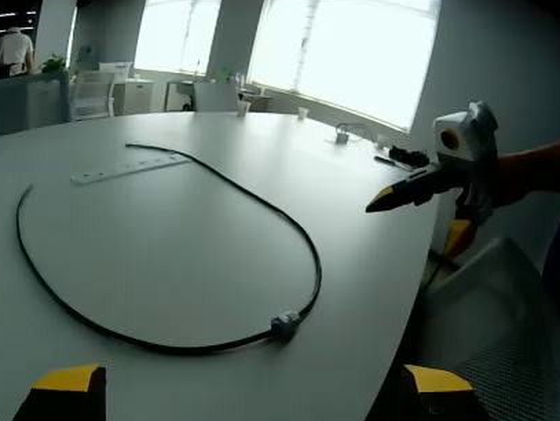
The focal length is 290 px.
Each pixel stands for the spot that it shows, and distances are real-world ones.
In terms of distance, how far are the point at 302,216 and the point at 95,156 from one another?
1.658 feet

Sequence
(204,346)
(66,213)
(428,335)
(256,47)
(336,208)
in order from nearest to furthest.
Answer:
(204,346)
(428,335)
(66,213)
(336,208)
(256,47)

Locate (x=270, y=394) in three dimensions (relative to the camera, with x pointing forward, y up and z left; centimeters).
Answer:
(21.5, -15.7, 0.5)

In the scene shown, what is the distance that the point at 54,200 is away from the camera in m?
0.39

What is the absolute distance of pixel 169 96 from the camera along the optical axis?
3.41 meters

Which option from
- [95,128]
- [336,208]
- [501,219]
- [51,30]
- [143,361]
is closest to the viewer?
[143,361]

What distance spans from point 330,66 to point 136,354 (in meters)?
2.92

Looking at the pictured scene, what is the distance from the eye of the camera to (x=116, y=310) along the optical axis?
247 mm

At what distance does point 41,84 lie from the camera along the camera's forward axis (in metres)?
0.72

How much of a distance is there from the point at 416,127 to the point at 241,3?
98.15 inches

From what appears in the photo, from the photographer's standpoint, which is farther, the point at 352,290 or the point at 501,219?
the point at 501,219

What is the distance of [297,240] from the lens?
1.530 ft

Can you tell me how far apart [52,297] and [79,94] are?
3.13 metres

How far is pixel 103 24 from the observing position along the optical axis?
4.42 meters

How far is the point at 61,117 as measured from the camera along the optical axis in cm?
82.9

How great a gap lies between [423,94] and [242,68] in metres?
2.03

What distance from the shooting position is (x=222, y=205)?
509 mm

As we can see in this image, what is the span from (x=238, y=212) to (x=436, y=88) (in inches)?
90.50

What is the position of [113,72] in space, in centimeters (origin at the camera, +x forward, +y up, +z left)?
(261.6, 161.6, 179.4)

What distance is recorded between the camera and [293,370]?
244mm

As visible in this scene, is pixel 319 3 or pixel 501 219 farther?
pixel 319 3

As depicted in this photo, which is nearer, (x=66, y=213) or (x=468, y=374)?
(x=468, y=374)

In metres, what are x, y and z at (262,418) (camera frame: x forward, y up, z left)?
(0.191, -0.167, 0.011)
